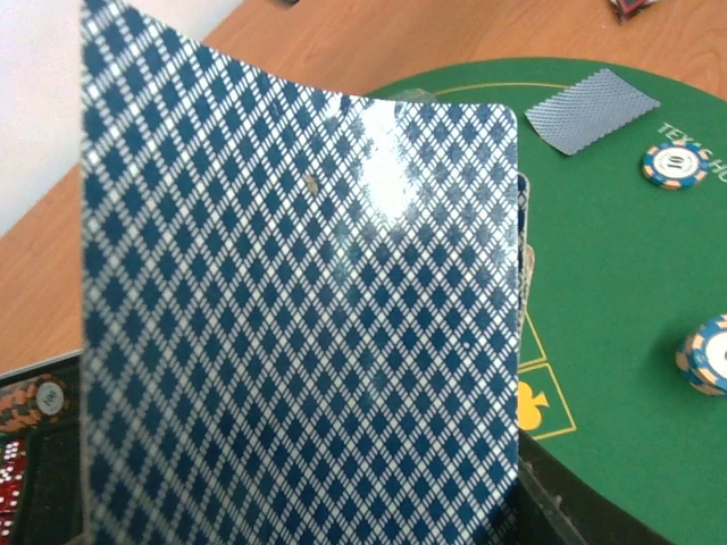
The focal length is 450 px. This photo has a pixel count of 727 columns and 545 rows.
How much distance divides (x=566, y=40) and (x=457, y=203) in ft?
1.475

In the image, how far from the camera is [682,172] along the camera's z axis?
0.315 m

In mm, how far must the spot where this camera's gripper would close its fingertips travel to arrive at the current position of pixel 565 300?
251

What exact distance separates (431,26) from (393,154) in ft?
1.625

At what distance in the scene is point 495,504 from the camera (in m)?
0.063

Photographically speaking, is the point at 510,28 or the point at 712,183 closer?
the point at 712,183

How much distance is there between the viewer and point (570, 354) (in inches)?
11.26

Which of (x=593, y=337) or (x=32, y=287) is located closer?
(x=593, y=337)

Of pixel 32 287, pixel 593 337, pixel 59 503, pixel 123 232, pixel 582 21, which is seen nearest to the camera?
pixel 123 232

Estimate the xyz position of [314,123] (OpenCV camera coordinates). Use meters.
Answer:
(-0.006, -0.021, 0.062)

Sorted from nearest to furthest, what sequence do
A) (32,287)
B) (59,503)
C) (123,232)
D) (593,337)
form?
1. (123,232)
2. (593,337)
3. (59,503)
4. (32,287)

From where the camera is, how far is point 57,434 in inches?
14.16

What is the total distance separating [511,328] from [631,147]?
1.161 ft

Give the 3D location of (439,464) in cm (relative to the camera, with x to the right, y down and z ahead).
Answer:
(1.1, 2.7, 6.2)

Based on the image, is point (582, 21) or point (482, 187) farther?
point (582, 21)

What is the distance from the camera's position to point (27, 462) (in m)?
0.351

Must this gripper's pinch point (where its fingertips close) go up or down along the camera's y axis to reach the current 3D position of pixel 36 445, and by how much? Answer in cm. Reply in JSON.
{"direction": "down", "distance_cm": 10.5}

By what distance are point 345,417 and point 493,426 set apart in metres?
0.021

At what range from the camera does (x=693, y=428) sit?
0.817 feet

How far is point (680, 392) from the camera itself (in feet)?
0.849

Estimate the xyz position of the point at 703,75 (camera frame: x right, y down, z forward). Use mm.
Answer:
(279, -161, 357)

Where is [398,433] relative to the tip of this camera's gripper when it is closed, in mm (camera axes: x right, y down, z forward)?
(4, -13, -33)

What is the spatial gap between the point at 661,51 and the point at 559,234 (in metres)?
0.205

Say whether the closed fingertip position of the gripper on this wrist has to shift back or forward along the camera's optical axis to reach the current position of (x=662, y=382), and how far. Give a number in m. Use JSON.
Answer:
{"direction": "forward", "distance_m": 0.169}

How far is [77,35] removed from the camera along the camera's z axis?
0.510 m

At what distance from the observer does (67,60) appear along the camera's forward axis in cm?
51.4

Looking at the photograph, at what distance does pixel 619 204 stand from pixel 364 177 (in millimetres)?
325
